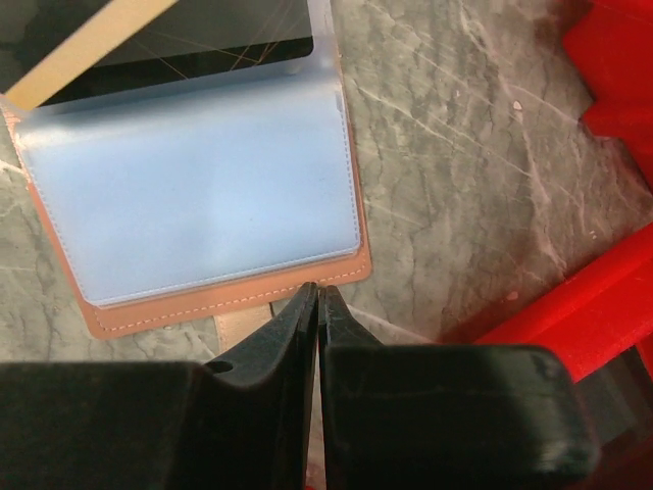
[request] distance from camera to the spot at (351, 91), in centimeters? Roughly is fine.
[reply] roughly 14 cm
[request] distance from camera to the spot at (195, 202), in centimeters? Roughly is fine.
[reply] roughly 13 cm
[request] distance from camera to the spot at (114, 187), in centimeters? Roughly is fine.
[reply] roughly 12 cm
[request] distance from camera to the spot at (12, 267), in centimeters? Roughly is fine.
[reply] roughly 14 cm
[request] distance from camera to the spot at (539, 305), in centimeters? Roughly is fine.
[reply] roughly 15 cm
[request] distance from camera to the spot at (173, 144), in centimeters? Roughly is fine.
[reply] roughly 12 cm
